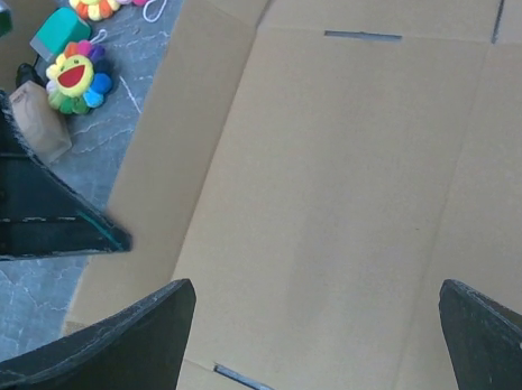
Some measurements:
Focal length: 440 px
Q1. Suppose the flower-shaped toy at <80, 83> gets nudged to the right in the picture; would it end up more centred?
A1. yes

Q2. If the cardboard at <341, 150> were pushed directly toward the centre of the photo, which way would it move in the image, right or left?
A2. left

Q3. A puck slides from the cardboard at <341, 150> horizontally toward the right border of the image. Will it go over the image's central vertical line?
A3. no

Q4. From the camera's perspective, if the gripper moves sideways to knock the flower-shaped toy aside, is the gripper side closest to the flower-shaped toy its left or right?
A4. left

